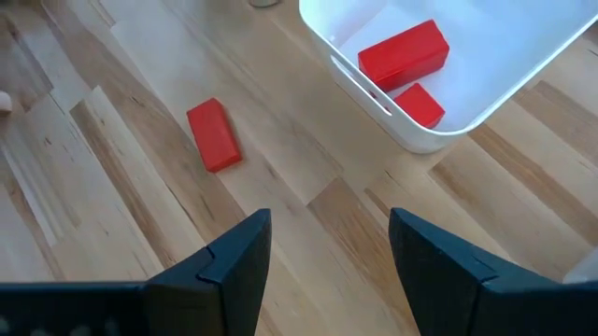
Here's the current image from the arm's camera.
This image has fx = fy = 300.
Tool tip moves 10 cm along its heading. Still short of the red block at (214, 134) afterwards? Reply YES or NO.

YES.

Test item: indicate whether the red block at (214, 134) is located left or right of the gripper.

Left.

